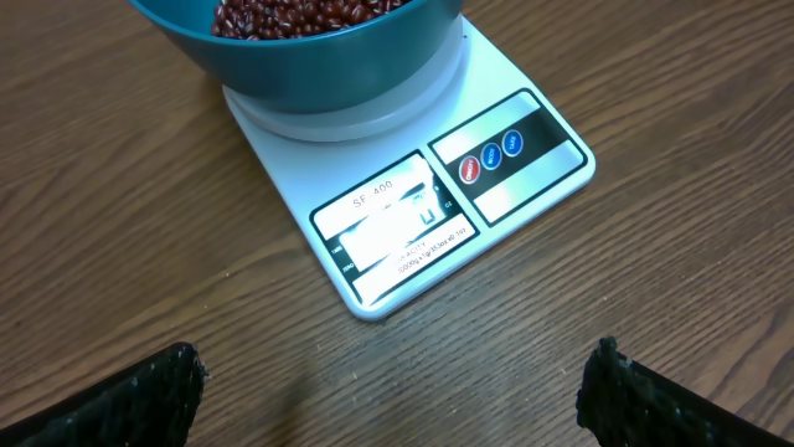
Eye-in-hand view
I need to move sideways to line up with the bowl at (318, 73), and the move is 3.2cm left.
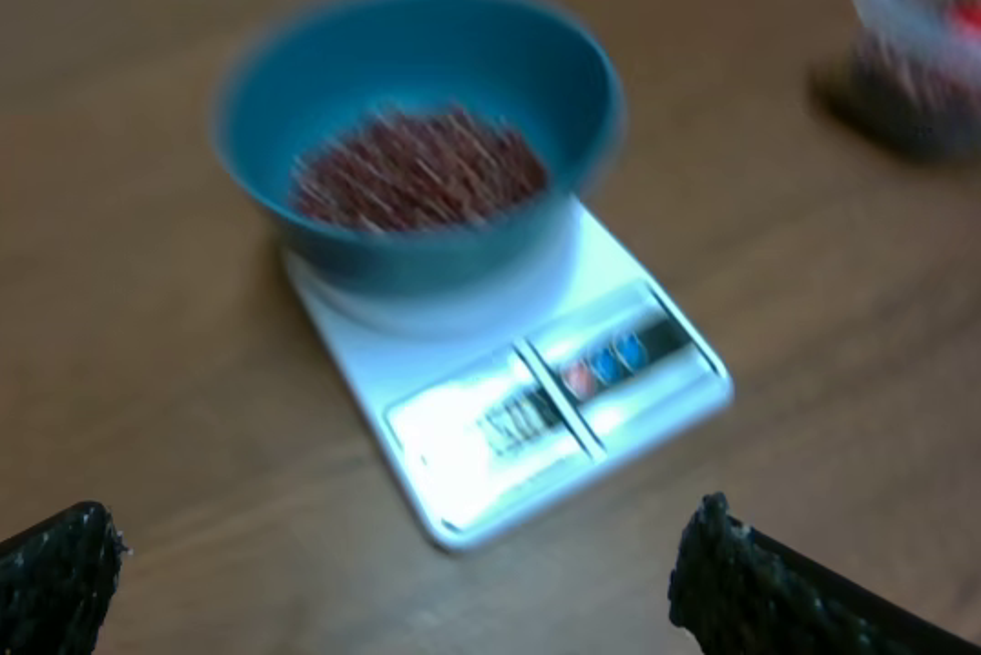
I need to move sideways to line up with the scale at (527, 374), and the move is 5.4cm right.
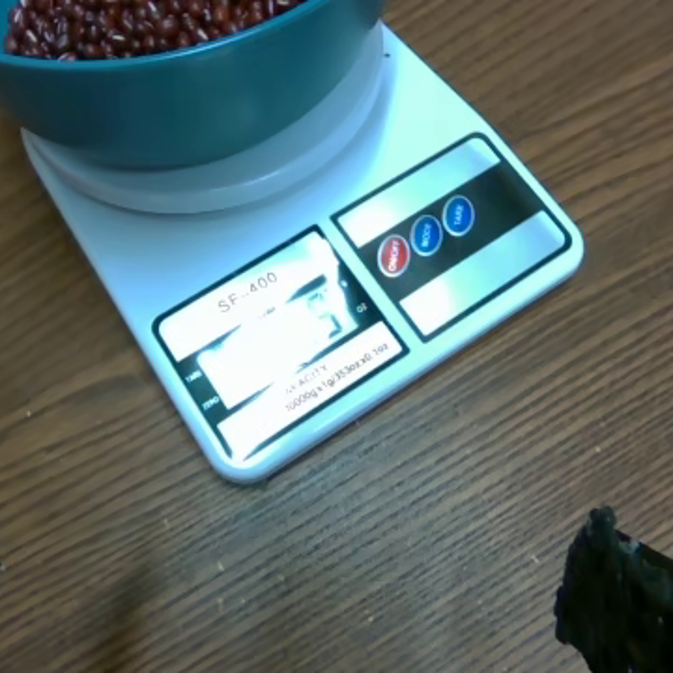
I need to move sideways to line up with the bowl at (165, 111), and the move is 3.2cm left.
